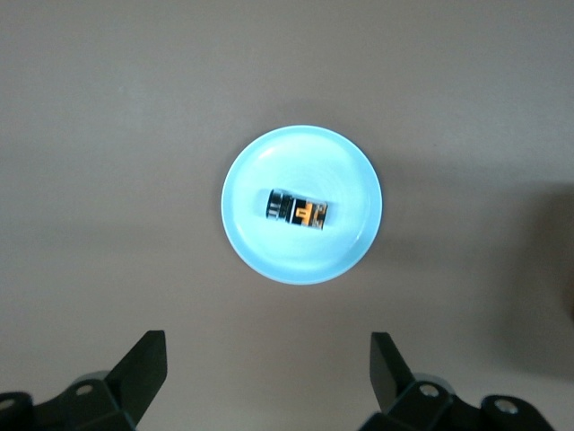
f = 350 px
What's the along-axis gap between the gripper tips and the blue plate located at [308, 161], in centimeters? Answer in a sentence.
Along where the gripper points, the separation between its tips and the blue plate located at [308, 161] is 24.8 centimeters.
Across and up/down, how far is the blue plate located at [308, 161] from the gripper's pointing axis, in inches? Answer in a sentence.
The sideways and vertical offset from the gripper's axis to the blue plate located at [308, 161] is 1.2 inches to the right and 4.2 inches up.
